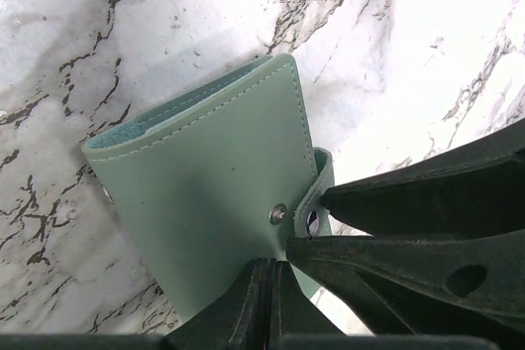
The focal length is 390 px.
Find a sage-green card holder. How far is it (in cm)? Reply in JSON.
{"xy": [216, 175], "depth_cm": 12.2}
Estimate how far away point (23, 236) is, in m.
0.11
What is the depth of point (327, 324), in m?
0.09
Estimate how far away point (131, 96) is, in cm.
11.8
